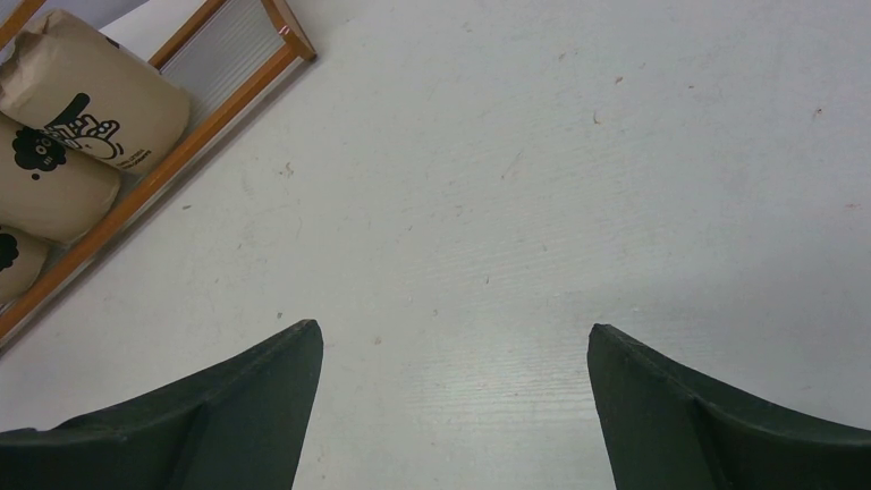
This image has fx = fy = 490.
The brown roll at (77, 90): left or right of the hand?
left

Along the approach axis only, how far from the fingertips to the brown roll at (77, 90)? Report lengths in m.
0.283

